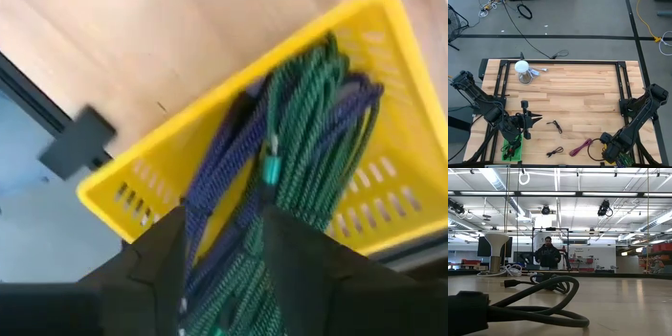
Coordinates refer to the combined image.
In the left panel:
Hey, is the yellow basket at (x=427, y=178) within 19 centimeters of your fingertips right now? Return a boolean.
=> true
